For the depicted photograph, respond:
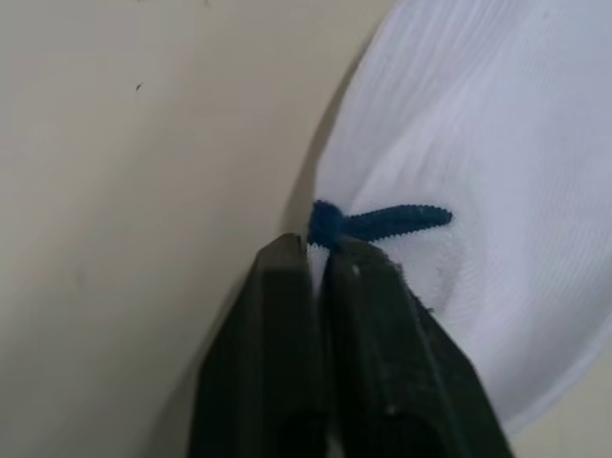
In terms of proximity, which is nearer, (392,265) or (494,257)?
(392,265)

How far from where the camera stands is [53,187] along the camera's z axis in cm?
10.4

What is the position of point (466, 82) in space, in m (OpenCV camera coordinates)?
(0.036, -0.033, 0.119)

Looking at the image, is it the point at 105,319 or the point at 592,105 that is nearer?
the point at 105,319

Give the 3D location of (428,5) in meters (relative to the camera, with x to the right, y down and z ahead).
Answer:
(0.029, -0.053, 0.124)

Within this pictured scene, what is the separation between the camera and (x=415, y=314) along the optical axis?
72 mm

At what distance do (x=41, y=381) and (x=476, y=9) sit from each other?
0.124 meters

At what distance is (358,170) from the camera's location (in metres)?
0.107

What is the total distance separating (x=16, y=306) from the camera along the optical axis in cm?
9.3

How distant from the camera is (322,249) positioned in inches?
3.80

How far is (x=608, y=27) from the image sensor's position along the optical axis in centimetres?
13.6

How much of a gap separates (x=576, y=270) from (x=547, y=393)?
0.089 feet

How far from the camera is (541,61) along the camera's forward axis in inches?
5.00

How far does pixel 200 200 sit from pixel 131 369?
1.41 inches

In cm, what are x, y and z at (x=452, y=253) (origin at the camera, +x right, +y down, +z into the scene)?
(2.8, 0.5, 10.5)

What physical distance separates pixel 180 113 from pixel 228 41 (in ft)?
0.082

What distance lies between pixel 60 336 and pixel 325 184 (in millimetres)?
58

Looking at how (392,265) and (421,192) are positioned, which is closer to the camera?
(392,265)

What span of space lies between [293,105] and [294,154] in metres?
0.014

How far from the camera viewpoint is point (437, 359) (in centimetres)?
6.9

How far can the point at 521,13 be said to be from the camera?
0.422 ft
